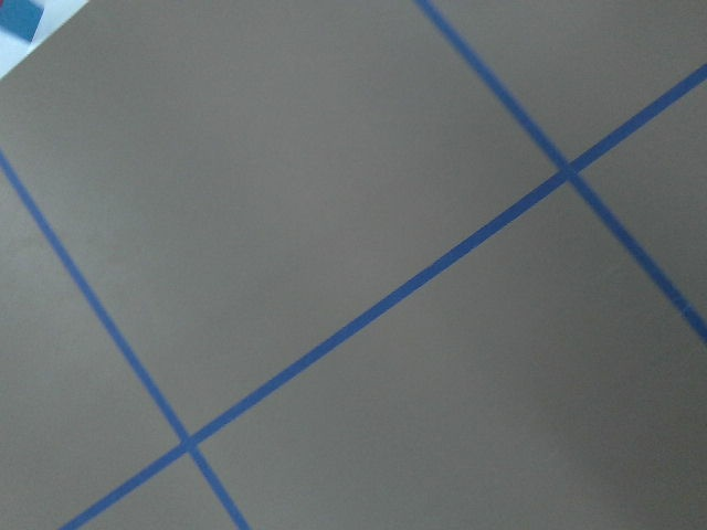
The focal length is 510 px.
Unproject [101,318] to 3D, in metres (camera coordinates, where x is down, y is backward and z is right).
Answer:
(0.048, -0.474, -0.233)

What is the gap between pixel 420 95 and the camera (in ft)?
1.407

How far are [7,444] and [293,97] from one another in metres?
0.425

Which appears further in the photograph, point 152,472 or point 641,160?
point 152,472

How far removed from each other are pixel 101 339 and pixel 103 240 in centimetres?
9.2

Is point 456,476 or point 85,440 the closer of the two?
point 456,476

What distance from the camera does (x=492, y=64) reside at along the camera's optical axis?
420 mm

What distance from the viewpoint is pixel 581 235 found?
407mm

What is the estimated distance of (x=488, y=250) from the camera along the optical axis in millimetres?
418

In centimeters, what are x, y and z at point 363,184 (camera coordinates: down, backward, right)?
(-7.0, -43.5, 0.9)

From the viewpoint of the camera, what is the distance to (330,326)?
0.439m

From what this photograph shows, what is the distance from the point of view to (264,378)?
1.470 ft

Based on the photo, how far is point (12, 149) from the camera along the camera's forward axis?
0.491 metres

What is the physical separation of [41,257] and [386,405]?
350mm

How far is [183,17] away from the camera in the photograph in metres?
0.464

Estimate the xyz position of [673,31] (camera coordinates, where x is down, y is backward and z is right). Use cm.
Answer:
(-18.4, -39.7, 24.9)

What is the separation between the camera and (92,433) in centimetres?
47.4

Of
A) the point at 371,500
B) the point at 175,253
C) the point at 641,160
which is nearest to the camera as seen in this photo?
the point at 641,160

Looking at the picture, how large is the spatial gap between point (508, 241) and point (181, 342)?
29.7 centimetres

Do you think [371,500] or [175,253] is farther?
[175,253]

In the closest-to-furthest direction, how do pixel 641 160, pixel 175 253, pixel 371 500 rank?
pixel 641 160, pixel 371 500, pixel 175 253

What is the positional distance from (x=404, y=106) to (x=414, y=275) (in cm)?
14.2

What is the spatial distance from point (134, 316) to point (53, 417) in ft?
0.418
